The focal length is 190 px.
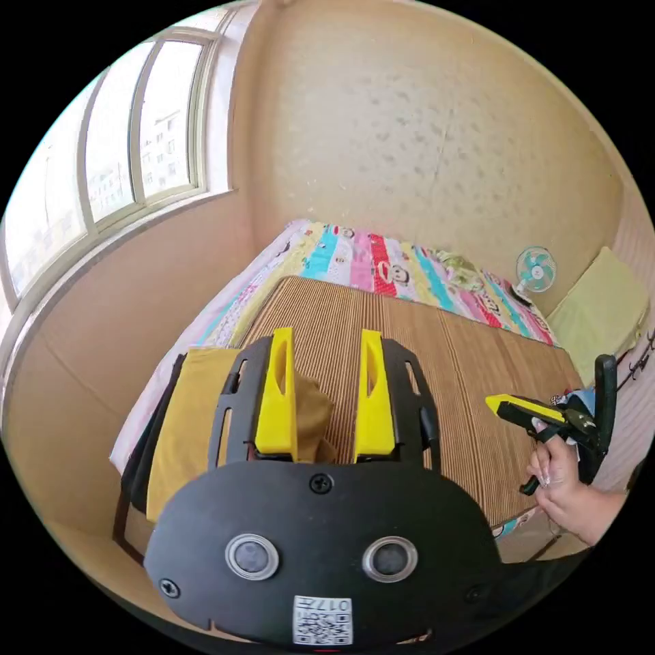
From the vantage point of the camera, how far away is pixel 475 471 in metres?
0.335

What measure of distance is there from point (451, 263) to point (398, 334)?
2.838 feet

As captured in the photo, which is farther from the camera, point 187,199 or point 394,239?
point 394,239

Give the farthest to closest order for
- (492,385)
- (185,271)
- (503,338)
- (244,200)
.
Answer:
(244,200) → (185,271) → (503,338) → (492,385)

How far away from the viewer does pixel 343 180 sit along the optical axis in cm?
106.0

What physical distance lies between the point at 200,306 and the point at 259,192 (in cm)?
96.5

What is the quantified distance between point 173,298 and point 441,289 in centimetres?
151.1

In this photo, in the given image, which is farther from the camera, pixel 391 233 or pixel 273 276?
pixel 391 233

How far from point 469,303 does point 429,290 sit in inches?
10.34

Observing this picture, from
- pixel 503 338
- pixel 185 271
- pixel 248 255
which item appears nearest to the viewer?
pixel 503 338

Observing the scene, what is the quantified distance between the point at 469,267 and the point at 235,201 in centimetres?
166.7

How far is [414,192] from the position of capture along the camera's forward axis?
3.334 ft

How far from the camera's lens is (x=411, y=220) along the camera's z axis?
3.791ft

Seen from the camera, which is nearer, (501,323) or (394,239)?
(501,323)

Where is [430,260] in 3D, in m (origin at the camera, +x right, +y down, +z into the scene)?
(0.667, -0.493, 1.130)

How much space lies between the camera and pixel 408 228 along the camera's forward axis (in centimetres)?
120.3

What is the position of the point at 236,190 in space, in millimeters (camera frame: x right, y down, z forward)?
(-652, -999, 1007)

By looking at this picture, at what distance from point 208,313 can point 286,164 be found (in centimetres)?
120.7

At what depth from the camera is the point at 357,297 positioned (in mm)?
750

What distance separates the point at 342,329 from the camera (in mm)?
629

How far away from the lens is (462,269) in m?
1.041

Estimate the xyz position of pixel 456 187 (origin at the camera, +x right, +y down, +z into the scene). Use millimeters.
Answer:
(845, -995, 900)

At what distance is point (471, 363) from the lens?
590 mm
